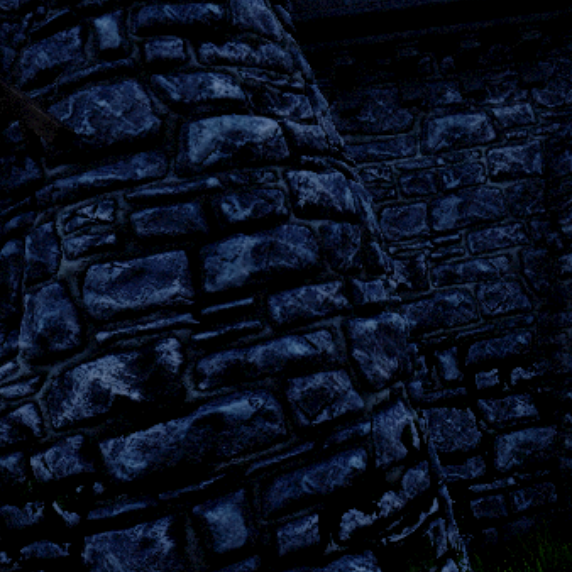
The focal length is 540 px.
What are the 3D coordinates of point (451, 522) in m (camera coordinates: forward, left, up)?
(4.72, -1.49, -2.14)

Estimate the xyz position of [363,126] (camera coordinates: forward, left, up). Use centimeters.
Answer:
(857, -121, 245)

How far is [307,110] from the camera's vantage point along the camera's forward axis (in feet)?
17.4

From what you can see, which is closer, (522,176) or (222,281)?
(222,281)

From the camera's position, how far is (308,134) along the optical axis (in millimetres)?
5160

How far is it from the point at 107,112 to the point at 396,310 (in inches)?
122

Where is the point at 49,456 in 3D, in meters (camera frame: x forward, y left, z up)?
(3.99, 1.75, -1.28)

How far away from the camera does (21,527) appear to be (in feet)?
13.5

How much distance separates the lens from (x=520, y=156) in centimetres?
868

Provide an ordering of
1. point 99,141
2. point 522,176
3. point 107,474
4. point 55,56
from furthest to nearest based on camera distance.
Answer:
point 522,176 > point 55,56 > point 99,141 > point 107,474

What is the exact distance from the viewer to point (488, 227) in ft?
27.8

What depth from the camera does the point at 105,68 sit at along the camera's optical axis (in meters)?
4.67

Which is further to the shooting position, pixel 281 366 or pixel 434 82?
pixel 434 82

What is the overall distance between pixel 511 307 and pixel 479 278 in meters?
0.67

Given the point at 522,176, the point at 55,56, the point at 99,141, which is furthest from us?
the point at 522,176

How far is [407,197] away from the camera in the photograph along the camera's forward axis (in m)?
8.44

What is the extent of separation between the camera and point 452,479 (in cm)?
782

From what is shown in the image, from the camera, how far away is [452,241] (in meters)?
8.39

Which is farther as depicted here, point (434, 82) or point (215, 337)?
point (434, 82)

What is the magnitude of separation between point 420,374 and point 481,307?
1.42 metres

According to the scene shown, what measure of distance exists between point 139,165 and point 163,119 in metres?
0.49

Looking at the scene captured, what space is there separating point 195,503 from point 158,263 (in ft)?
5.92

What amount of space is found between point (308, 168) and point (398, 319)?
162 cm
